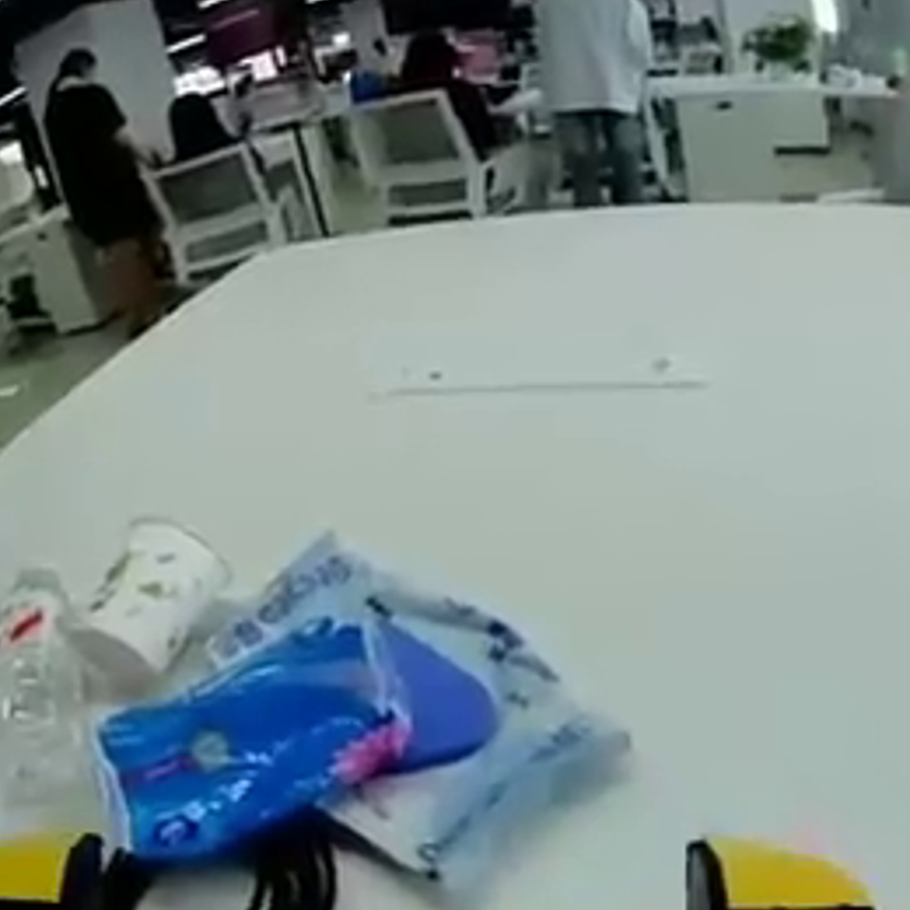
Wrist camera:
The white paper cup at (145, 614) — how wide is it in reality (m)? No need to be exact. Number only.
0.06
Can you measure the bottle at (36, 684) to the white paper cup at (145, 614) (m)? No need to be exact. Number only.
0.07
